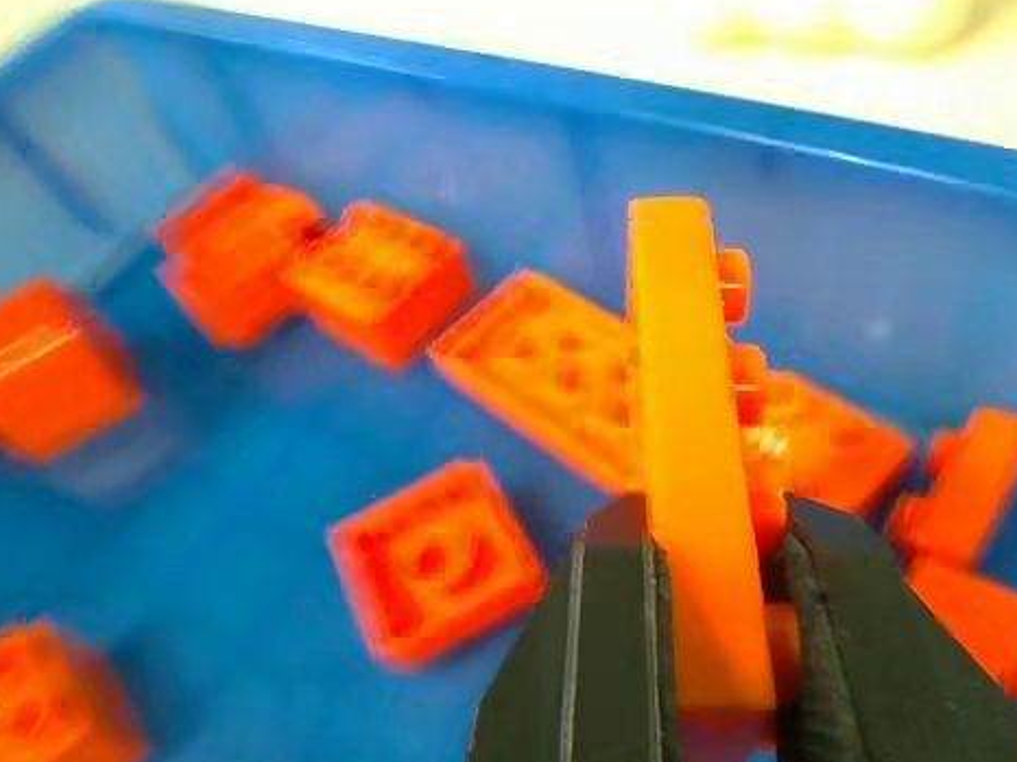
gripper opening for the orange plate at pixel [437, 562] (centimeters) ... 3.4
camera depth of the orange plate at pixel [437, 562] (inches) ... 6.7
